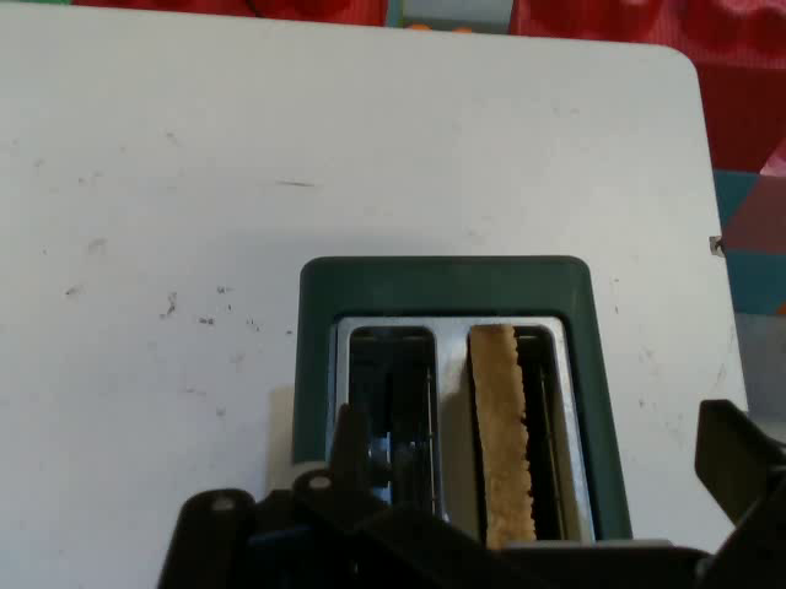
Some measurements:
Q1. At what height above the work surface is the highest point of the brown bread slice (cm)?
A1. It reaches 21.1cm.

